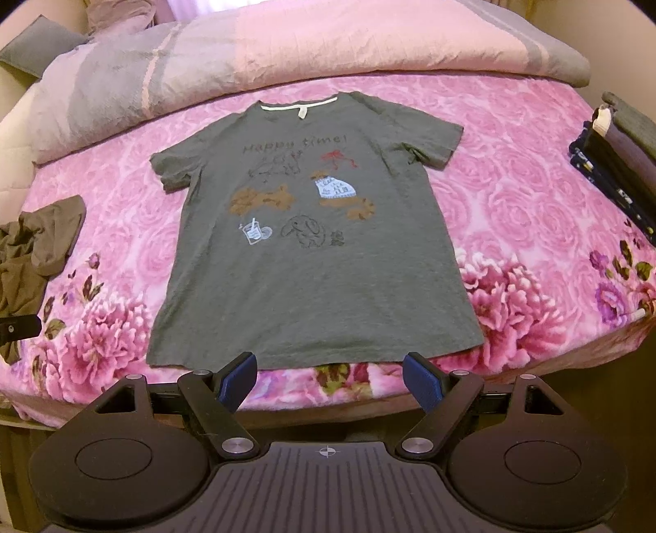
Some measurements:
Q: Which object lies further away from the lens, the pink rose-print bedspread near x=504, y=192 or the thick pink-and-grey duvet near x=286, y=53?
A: The thick pink-and-grey duvet
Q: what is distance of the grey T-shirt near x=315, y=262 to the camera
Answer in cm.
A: Roughly 44.1cm
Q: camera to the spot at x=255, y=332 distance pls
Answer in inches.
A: Roughly 16.1in
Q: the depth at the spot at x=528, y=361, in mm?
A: Roughly 354mm
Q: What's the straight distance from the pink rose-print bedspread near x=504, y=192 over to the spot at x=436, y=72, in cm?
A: Roughly 44.0cm
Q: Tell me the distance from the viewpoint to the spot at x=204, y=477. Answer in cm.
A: Roughly 4.7cm
